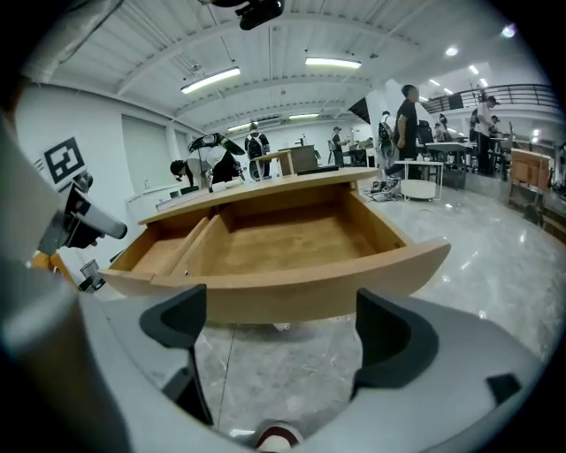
(1) From where this photo was taken, how far away is point x=230, y=249? Round it.
Solution: 0.3 metres
(2) Please compute the straight-line distance between point x=233, y=114 and point x=388, y=238. Round it.
Solution: 5.6 metres
(3) What's the straight distance from point x=253, y=104 over to point x=322, y=199? Round it.
Solution: 5.0 metres
(4) From this vantage point, how far off is point x=253, y=104? Round it.
Solution: 3.5 metres
(5) Point x=172, y=160 or point x=286, y=107, farther from camera?
Solution: point x=286, y=107
(6) What's the camera's distance to point x=322, y=199? Round it.
Solution: 0.4 metres
(7) At what distance from the camera does point x=233, y=114 appear? Round it.
Solution: 3.8 metres
